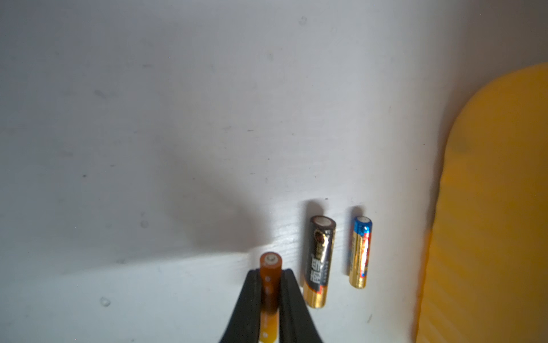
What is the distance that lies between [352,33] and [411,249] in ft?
0.44

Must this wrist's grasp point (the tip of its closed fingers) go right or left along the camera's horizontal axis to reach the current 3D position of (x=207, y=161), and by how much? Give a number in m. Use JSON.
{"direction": "left", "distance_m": 0.031}

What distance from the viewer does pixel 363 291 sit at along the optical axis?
13.3 centimetres

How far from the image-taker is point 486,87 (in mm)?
101

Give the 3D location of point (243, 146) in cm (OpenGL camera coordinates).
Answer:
(-1.4, 1.0, -9.2)

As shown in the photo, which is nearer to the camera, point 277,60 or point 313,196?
point 277,60

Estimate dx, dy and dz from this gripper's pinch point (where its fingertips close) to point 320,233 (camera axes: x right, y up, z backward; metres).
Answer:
(0.025, 0.019, -0.004)

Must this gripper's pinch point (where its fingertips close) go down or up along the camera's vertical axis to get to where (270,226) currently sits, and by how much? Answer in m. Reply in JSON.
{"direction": "up", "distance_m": 0.020}

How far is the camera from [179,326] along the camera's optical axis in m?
0.11

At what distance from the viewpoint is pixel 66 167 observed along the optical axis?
0.08 meters

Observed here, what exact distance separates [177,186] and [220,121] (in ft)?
0.12

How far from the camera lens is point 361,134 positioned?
0.337 feet

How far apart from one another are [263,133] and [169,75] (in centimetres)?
4.5

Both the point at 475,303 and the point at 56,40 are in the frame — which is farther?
the point at 475,303

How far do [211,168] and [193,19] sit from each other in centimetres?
5.8

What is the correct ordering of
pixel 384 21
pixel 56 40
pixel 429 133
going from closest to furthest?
pixel 56 40, pixel 384 21, pixel 429 133

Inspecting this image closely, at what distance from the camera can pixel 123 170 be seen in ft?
0.28

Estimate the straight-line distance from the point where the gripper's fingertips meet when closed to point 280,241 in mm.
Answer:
19

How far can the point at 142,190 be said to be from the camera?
3.46 inches

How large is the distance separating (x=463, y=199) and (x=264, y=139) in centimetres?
11.5

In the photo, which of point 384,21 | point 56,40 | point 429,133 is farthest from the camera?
point 429,133

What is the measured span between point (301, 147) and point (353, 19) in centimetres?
5.9

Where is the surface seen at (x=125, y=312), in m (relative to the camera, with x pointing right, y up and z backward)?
(-0.076, -0.071, -0.100)

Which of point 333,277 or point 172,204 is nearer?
point 172,204

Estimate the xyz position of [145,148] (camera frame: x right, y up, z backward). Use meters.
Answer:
(-0.055, 0.008, -0.084)

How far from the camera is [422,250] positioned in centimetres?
13.5

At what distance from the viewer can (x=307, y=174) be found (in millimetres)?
103
